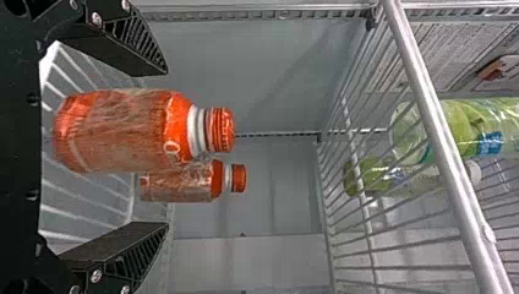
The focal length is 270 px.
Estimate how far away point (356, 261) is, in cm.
44.6
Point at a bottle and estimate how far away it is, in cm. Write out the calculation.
Position in the image: (129, 130)
Edges: (54, 131), (233, 131)
Apparent size = 233 − 54 = 179 px
Actual size ≈ 13.1 cm
Distance = focal length × actual size / apparent size = 270 × 13.1 / 179 = 19.8 cm
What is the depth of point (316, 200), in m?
0.516
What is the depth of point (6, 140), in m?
0.072
